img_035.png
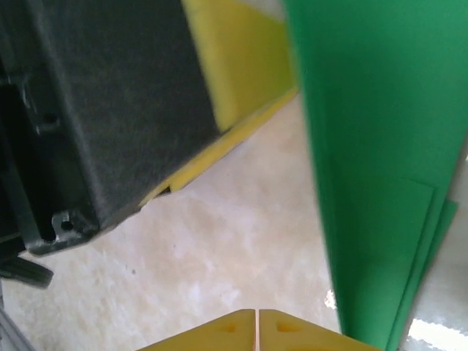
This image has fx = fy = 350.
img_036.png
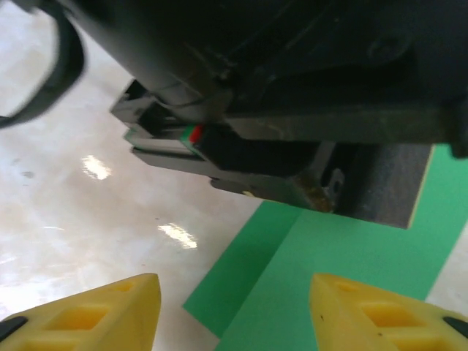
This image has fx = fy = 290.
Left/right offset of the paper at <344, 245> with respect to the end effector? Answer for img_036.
Right by 5.7cm.
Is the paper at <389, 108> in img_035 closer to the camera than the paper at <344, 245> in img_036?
Yes.
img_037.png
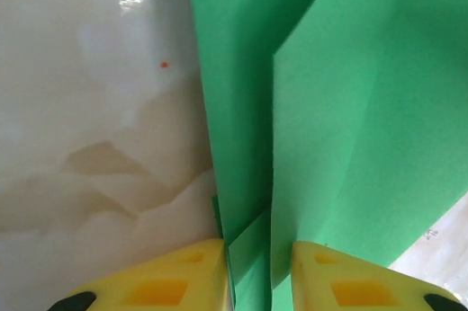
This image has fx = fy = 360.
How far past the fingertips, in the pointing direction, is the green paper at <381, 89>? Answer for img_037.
3.0cm.
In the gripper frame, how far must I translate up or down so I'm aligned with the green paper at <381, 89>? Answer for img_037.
Up by 3.6cm.
